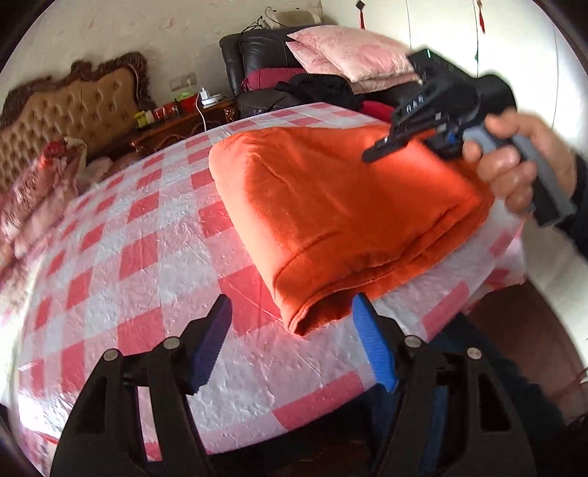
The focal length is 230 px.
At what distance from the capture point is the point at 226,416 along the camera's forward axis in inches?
3.82

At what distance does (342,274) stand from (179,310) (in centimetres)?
12.2

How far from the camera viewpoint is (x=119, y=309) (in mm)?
154

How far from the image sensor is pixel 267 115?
493mm

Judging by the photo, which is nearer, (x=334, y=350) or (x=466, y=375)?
(x=466, y=375)

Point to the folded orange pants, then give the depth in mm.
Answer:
[342, 220], 151 mm

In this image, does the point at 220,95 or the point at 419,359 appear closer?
the point at 419,359

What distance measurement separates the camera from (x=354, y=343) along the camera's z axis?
123 mm

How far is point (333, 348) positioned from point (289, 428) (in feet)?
0.181

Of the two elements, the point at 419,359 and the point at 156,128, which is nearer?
the point at 419,359

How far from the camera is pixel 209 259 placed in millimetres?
184

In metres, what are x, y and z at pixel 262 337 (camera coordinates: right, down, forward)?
(-0.020, 0.060, 0.133)

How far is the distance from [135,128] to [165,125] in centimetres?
36.9

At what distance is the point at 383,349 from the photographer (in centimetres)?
7.2

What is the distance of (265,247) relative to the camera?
14.1cm

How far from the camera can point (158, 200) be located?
272mm

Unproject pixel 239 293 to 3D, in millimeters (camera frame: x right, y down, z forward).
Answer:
(-39, 37, 158)

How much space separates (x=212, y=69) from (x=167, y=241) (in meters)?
1.442
